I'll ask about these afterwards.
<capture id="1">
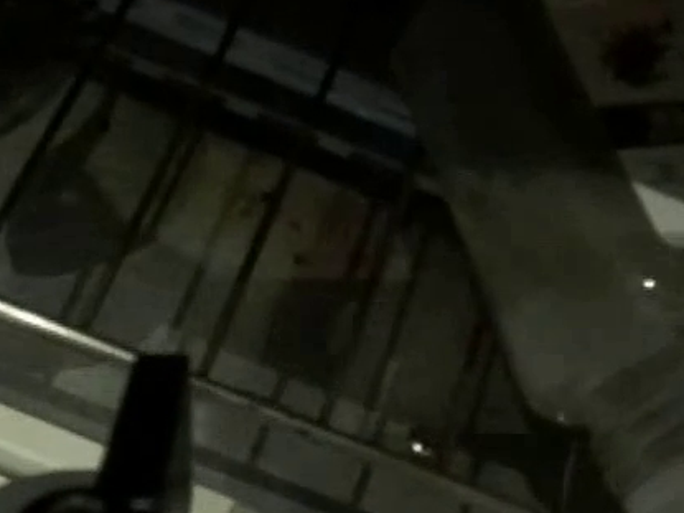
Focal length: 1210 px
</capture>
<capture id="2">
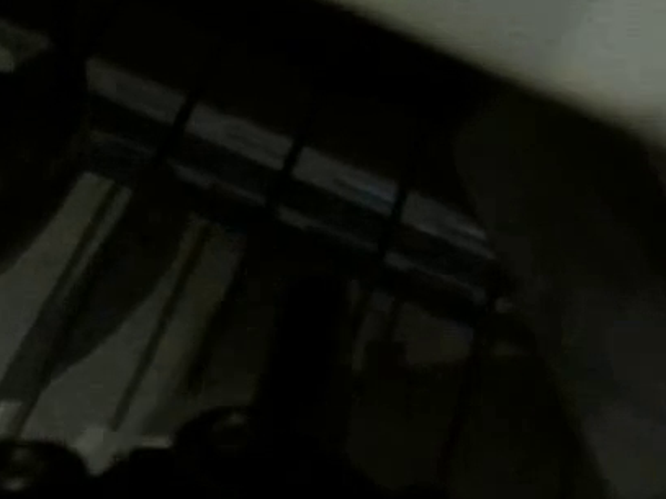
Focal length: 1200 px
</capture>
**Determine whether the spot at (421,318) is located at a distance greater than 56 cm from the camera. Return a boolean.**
false

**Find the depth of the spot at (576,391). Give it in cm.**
approx. 19.1 cm

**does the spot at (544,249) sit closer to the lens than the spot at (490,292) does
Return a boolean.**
true

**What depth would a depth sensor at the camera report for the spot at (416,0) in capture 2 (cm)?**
approx. 6.9 cm

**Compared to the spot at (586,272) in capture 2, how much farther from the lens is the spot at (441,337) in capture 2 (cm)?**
approx. 7.1 cm

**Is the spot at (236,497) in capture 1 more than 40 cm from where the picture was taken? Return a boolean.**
false

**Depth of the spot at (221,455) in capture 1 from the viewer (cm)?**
approx. 23.4 cm

